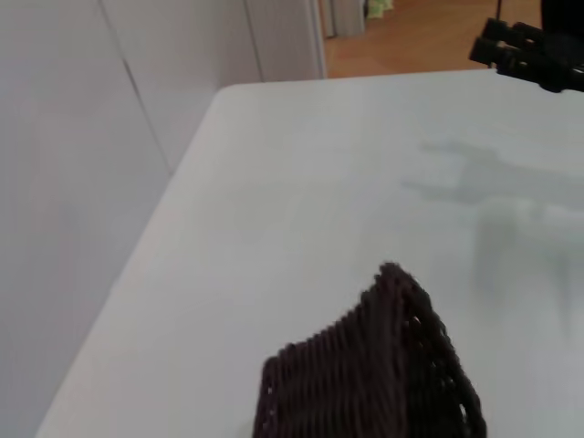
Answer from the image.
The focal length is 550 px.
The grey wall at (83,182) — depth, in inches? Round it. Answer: approximately 22 inches
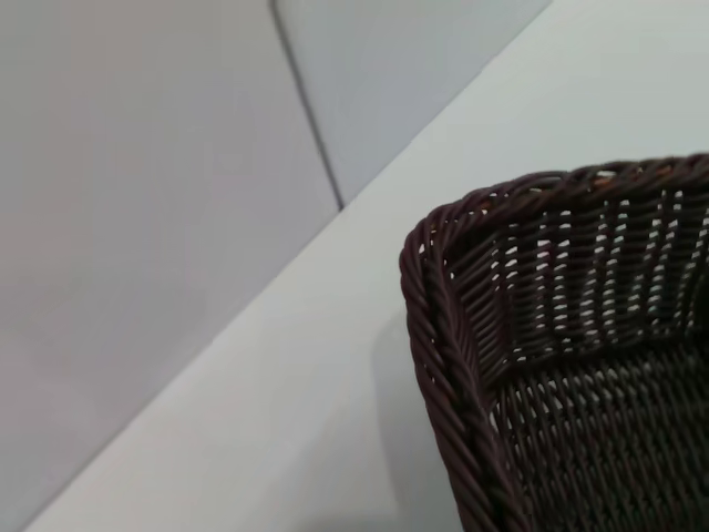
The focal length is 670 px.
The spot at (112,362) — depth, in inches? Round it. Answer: approximately 15 inches
